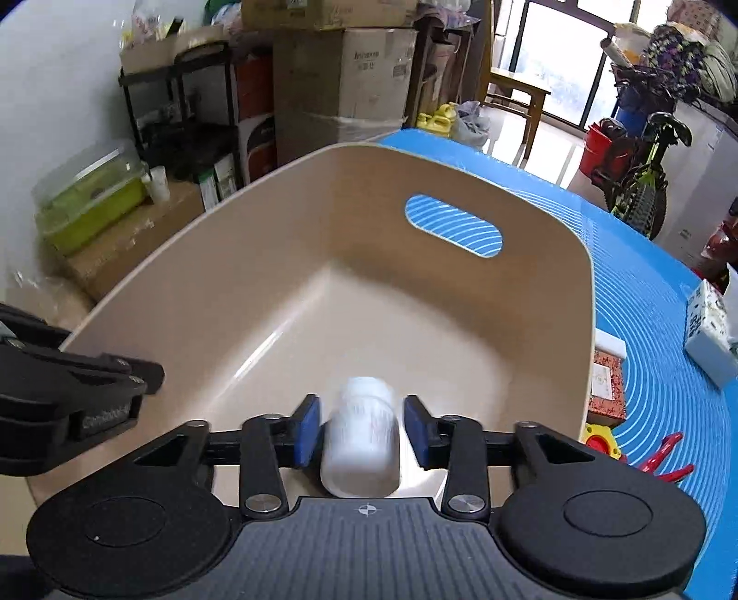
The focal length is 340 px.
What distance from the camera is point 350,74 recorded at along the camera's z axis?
27.69 inches

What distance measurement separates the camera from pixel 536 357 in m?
0.21

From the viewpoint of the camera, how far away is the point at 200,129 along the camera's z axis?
2.779ft

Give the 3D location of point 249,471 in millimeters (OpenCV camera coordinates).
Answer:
(-26, 32, 67)

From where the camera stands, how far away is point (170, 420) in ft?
0.64

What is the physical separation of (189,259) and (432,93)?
1530 mm

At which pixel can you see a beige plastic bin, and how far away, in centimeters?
(258, 222), 20.5 centimeters

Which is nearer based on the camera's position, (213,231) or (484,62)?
(213,231)

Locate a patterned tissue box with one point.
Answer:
[711,333]

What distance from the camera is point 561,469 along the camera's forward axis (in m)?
0.06

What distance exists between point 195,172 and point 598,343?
989 mm

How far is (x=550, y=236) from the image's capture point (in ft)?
0.68

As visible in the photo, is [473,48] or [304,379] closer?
[304,379]

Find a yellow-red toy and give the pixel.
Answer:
[600,441]

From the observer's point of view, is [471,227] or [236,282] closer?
[236,282]

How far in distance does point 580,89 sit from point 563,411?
317.2 cm

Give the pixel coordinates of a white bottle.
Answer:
(362, 434)

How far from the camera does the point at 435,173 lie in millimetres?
232

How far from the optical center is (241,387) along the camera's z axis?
0.24m

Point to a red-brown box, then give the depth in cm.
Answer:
(607,388), 21.8 cm

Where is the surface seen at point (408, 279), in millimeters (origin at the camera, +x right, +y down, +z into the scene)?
(35, -40, 293)

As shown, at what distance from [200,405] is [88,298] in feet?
2.44
